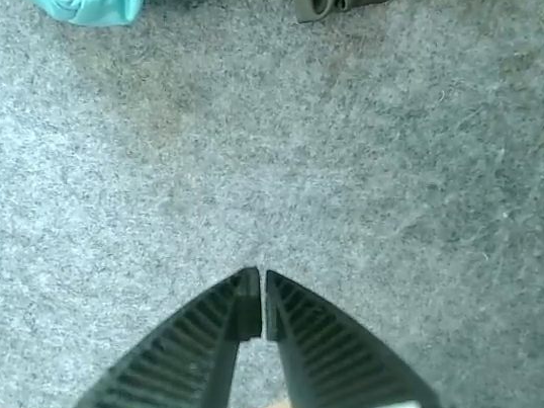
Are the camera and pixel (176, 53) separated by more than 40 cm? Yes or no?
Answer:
no
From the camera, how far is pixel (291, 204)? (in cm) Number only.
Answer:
23.0
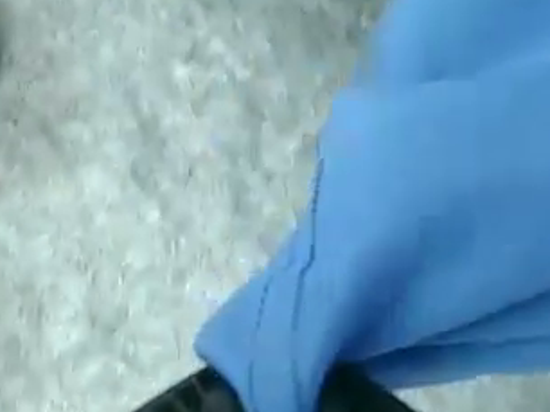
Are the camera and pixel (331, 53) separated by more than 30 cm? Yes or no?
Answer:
no
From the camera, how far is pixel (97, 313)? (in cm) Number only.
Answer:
23.9
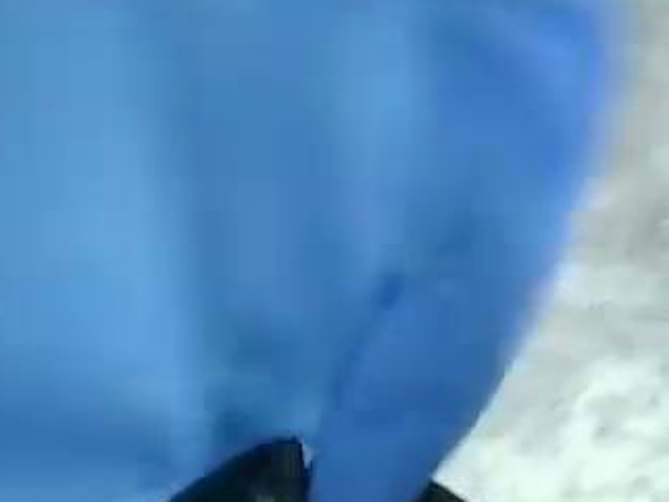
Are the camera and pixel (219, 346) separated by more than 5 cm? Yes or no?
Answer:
yes
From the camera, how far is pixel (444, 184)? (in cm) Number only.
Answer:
10.4
